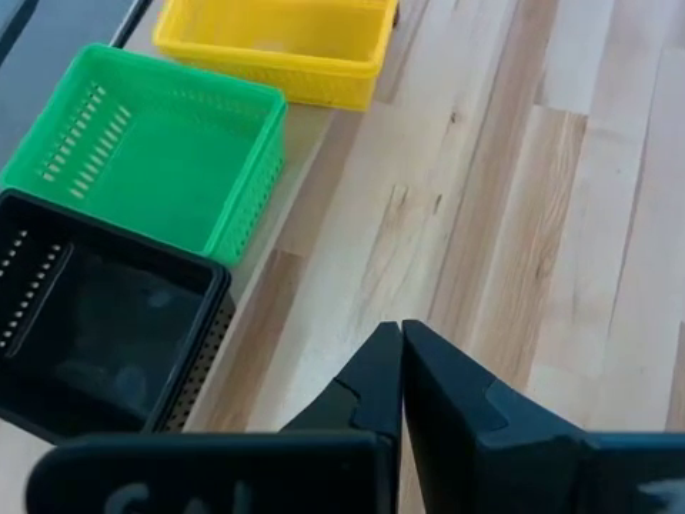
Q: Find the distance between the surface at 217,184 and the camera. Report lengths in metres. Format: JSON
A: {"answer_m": 0.335}
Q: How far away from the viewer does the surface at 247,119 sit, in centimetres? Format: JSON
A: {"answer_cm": 31.3}
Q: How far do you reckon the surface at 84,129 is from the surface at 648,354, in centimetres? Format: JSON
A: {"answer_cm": 41.7}
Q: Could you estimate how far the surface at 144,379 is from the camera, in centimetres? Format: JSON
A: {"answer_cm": 30.4}
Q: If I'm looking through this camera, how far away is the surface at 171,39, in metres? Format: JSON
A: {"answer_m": 0.314}
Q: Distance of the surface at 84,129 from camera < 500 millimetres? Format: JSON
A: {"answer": true}
